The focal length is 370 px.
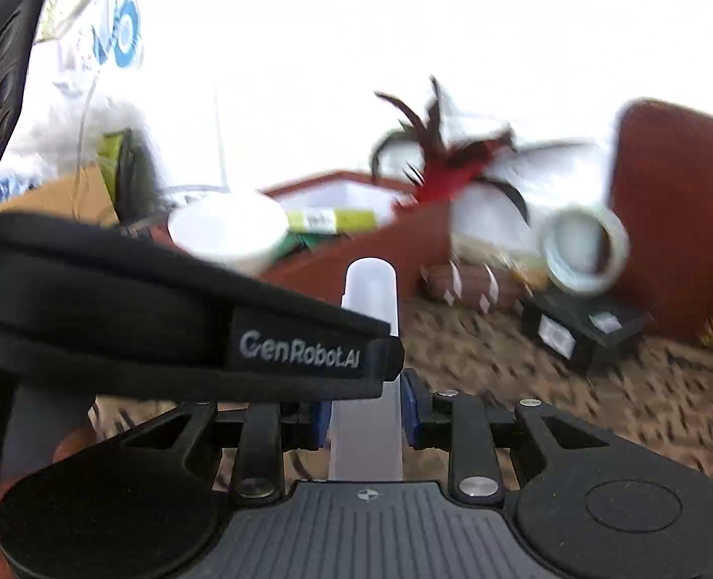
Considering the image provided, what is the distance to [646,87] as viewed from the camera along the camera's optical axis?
9.88 inches

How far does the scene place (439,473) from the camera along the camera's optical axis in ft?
0.754

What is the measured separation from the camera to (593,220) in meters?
0.349

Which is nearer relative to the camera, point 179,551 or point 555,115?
point 179,551

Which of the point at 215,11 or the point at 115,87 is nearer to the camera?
the point at 215,11

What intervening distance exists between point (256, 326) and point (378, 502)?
34 mm

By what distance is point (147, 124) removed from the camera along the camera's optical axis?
2.654 ft

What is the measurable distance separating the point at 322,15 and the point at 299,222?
0.302 m

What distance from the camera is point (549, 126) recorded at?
1.107 feet

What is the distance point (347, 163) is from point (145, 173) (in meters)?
0.680

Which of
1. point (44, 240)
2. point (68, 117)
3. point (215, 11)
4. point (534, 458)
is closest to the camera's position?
point (44, 240)

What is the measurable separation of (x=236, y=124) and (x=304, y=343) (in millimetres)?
663

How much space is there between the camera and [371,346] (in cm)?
7.6

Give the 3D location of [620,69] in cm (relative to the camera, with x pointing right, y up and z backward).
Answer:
(25.9, 21.7, -25.9)

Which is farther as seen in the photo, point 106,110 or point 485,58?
point 106,110

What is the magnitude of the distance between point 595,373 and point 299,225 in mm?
340

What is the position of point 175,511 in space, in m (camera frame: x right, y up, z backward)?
(-0.029, -0.035, -0.048)

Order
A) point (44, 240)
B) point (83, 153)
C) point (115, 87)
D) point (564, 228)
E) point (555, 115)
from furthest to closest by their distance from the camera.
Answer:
1. point (115, 87)
2. point (83, 153)
3. point (564, 228)
4. point (555, 115)
5. point (44, 240)

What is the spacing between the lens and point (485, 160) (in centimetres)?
33.7

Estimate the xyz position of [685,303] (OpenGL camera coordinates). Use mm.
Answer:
(354, -17, -296)

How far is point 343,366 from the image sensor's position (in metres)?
0.071

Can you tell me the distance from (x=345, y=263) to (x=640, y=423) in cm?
28.9

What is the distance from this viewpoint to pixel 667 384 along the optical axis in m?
0.265
